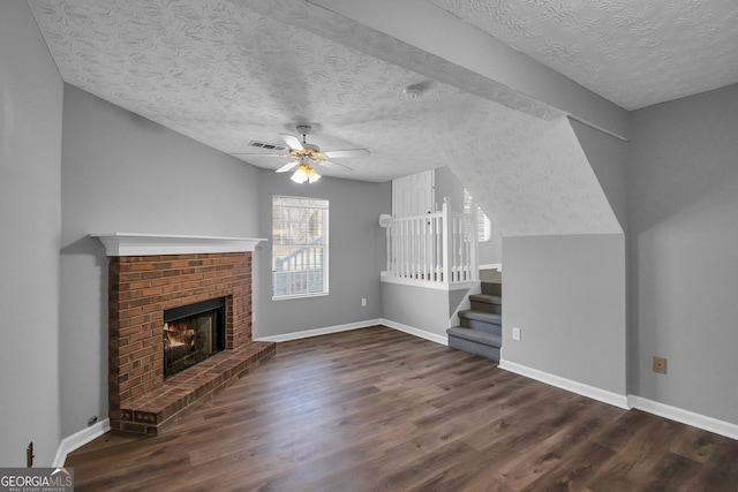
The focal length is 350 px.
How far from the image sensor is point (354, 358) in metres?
4.04

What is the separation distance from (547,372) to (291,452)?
2501 mm

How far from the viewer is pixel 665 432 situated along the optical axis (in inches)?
96.9

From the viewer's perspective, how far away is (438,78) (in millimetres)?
1803

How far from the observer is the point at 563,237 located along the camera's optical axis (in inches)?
127

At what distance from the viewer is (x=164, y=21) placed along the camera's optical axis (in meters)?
1.69

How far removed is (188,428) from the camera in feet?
8.30

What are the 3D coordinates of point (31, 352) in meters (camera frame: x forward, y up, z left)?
(1.70, -0.52, 1.66)

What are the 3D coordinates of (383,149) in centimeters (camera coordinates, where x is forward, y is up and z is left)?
(384, 108, -16)

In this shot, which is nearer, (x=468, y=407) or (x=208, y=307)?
(x=468, y=407)

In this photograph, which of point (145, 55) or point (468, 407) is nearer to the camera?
point (145, 55)

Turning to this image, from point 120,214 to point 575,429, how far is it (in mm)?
3778

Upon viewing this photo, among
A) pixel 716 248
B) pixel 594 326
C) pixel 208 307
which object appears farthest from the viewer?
pixel 208 307

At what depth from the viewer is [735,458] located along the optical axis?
216 centimetres

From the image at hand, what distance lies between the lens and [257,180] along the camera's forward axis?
461 centimetres

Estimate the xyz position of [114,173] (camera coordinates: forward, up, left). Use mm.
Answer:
(2641, 556, 1945)

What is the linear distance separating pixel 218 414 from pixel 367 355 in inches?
72.5

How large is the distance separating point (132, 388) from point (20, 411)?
1144 mm

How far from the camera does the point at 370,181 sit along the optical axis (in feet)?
18.4

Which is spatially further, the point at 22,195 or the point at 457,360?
the point at 457,360

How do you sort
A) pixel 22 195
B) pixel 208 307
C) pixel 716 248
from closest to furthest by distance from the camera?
pixel 22 195, pixel 716 248, pixel 208 307

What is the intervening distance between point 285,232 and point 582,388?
153 inches

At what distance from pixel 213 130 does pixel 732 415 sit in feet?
15.3
